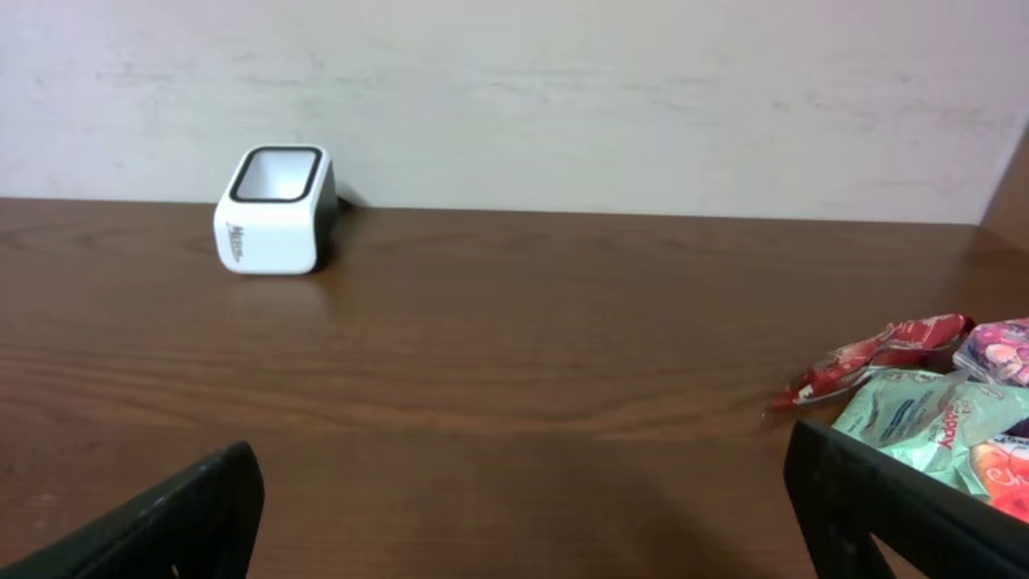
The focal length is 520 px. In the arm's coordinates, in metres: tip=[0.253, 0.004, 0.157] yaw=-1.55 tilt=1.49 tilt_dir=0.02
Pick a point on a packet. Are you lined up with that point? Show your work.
Packet: at (909, 407)
Going straight down, the gripper lands: below the picture
Offset right in the picture ≈ 0.238 m
Offset up in the picture ≈ 0.168 m
Picture right, in the arm's axes = (cos(yaw), sin(yaw)) = (cos(-1.55), sin(-1.55)) = (0.021, -1.000)
Picture up, in the arm's axes = (-sin(yaw), cos(yaw)) = (1.000, 0.021)
Move = offset right × picture right + offset up × picture up = 0.238 × (0.021, -1.000) + 0.168 × (1.000, 0.021) = (0.173, -0.234) m
Goal = tip + move = (0.253, 0.004) + (0.173, -0.234) = (0.426, -0.230) m
Distance to move = √(0.173² + (-0.234)²) = 0.291 m
Lined up (within 0.02 m)? 0.291 ≥ 0.02, so no
